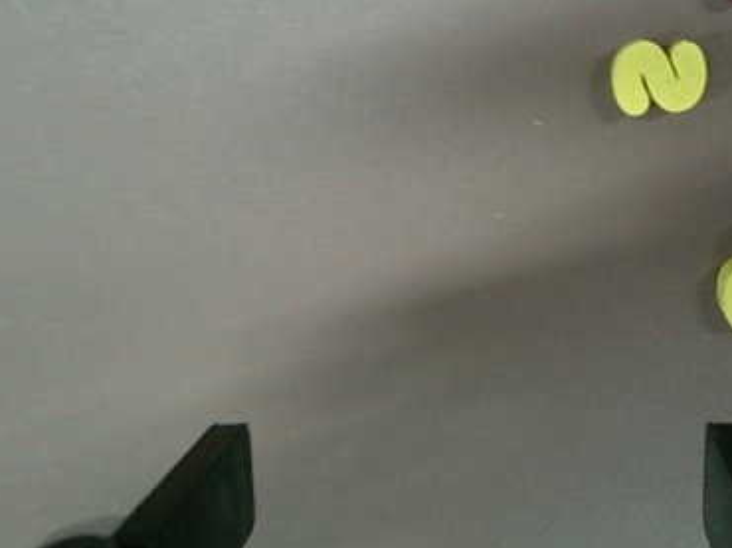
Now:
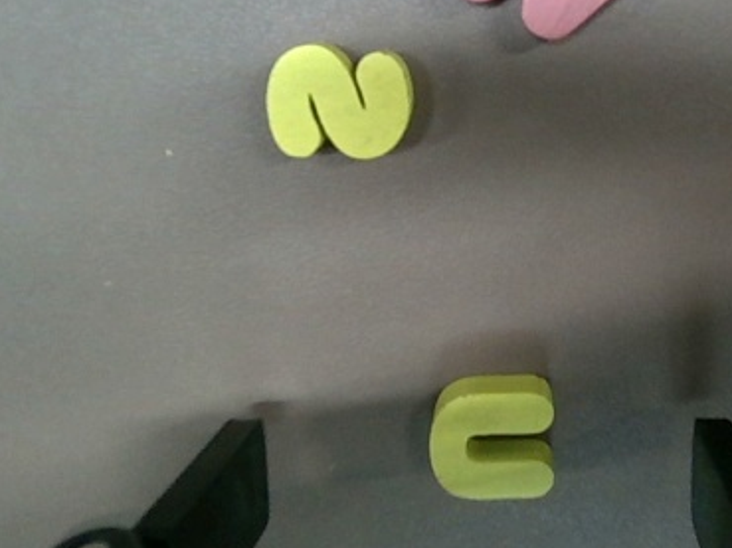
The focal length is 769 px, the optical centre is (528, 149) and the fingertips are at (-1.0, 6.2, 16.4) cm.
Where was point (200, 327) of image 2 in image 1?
[565, 238]
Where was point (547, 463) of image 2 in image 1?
out of view
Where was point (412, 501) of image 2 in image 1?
[707, 341]
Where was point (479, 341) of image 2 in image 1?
out of view
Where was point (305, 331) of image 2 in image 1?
[634, 232]
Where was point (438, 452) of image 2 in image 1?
[729, 303]
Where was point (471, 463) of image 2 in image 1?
out of view
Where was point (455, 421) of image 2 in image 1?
out of view
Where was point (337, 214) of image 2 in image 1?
[655, 151]
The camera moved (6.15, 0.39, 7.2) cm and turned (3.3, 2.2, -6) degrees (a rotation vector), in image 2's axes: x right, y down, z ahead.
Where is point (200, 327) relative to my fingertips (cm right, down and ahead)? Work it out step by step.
In image 1: (565, 238)
Lens distortion: small
With the camera's turn undone = (565, 238) rotated by (-3.3, -2.2, 6) degrees = (524, 285)
Disparity in x = 524 - 200 = 324 px
Pixels from centre = 524 - 528 = -4 px
Depth = (focal length * move right - pixels from centre * move ahead) / disparity = (769 * 6.15 - (-4) * 7.2) / 324 = (4729.35 - (-28.8)) / 324 = 4758.15 / 324 = 14.7 cm
Right of the camera = (x - centre x) * depth / focal length = (200 - 528) * 14.7 / 769 = -6.3 cm
Down from the camera = (y - centre y) * depth / focal length = (327 - 149) * 14.7 / 769 = 3.4 cm
From the fingertips = (right, down, depth) - fingertips = (-6.3, 3.4, 14.7) - (-1.0, 6.2, 16.4) = (-5.3, -2.8, -1.7) cm
Between the fingers? no
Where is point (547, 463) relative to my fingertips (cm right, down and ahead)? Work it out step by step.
In image 1: out of view, so can't triangulate
Depth ~ 15.0 cm
Right of the camera = (x - centre x) * depth / focal length = (547 - 528) * 15.0 / 769 = 0.4 cm
Down from the camera = (y - centre y) * depth / focal length = (463 - 149) * 15.0 / 769 = 6.1 cm
From the fingertips = (right, down, depth) - fingertips = (0.4, 6.1, 15.0) - (-1.0, 6.2, 16.4) = (1.4, -0.1, -1.4) cm
Between the fingers? yes
